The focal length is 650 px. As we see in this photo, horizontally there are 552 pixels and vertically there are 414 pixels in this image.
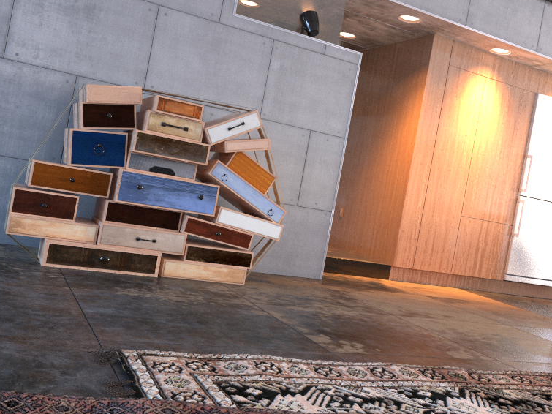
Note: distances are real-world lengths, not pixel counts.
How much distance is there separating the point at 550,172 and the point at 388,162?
208 centimetres

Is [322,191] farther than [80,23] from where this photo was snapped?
Yes

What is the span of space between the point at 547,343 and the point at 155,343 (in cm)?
299

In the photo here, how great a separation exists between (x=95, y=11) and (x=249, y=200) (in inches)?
73.4

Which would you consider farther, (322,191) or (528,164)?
(528,164)

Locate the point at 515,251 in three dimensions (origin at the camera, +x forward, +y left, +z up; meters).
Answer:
(7.51, -2.85, -0.53)

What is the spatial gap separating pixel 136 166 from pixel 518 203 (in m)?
4.82

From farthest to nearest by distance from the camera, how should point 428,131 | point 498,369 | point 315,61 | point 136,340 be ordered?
point 428,131 > point 315,61 > point 498,369 > point 136,340

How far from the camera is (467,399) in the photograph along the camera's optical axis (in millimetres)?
2619

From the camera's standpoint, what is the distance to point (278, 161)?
575 cm

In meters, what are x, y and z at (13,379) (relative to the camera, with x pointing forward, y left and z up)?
(2.15, 0.83, -0.55)

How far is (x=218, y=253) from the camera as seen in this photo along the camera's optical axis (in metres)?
4.83

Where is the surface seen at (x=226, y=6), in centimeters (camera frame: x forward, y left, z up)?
(544, 41, 168)

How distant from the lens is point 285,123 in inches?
226

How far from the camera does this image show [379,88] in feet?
25.4

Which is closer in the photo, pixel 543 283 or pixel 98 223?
pixel 98 223

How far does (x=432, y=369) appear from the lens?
3.02 m

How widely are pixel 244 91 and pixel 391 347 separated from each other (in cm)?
283

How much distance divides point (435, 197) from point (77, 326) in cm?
492

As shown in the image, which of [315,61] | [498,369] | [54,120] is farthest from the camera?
[315,61]

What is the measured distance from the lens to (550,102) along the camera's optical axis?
7.52m

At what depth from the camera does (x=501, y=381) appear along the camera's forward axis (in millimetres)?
3042

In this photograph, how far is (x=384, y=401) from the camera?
8.06 feet
